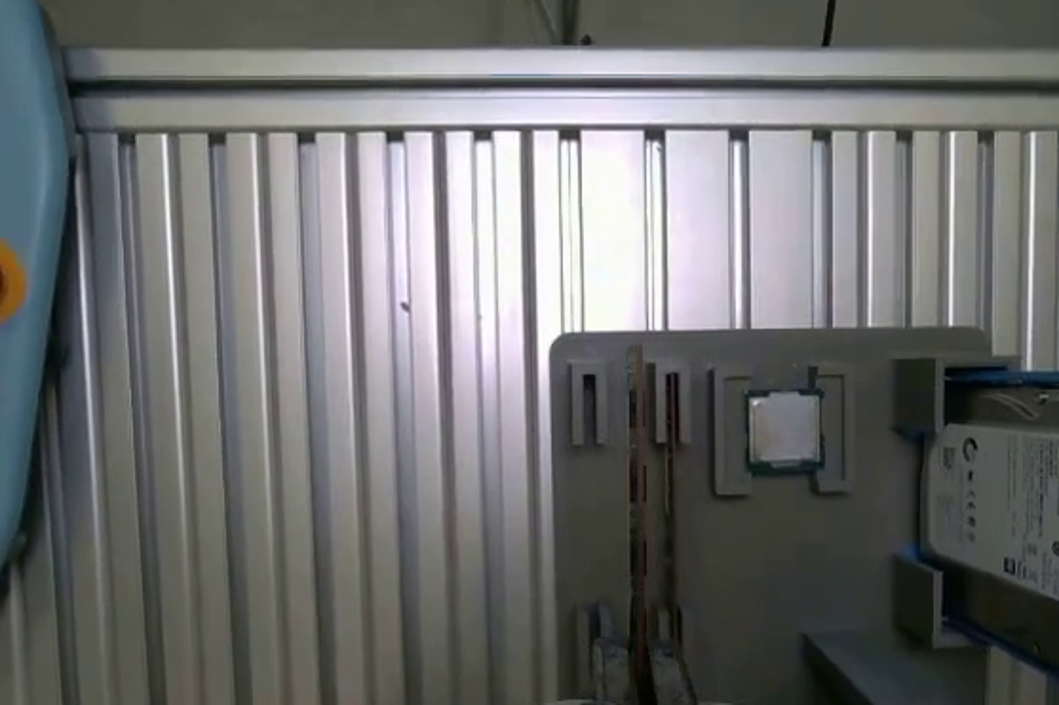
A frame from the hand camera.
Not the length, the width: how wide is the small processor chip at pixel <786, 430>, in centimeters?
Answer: About 3.3 centimeters.
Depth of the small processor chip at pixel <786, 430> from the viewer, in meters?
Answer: About 0.336 meters.
